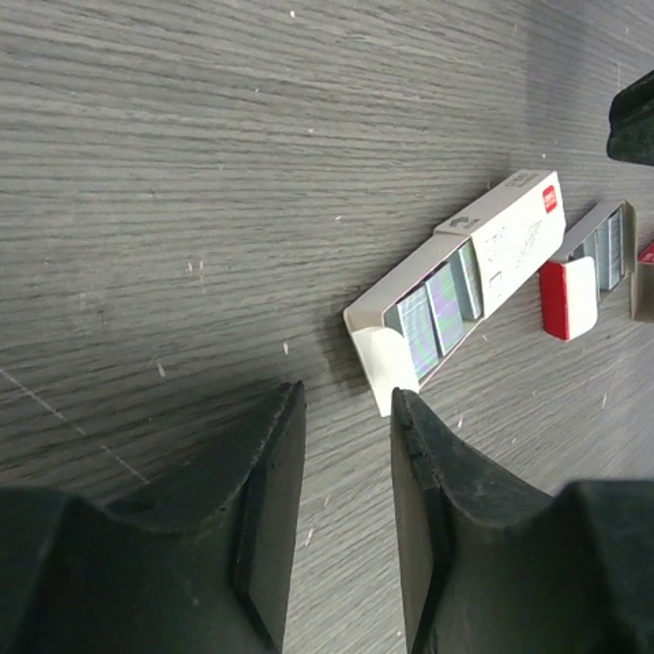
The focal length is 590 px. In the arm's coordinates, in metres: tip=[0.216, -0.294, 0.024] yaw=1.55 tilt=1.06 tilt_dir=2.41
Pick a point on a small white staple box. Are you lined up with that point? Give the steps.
Small white staple box: pixel (412, 319)
Spot straight below the gripper: (311, 393)
Gap right in the picture ≈ 0.026 m
Gap up in the picture ≈ 0.019 m
Picture right, in the arm's axes = (cos(yaw), sin(yaw)) = (cos(1.55), sin(1.55)) = (0.021, 1.000)
Picture up, in the arm's axes = (-sin(yaw), cos(yaw)) = (-1.000, 0.021)
Move = gap right × picture right + gap up × picture up = 0.026 × (0.021, 1.000) + 0.019 × (-1.000, 0.021) = (-0.018, 0.026) m
Target = tip + move = (0.216, -0.294) + (-0.018, 0.026) = (0.198, -0.268) m
Distance to move = √((-0.018)² + 0.026²) = 0.032 m
Lined up (within 0.02 m)? 0.032 ≥ 0.02, so no
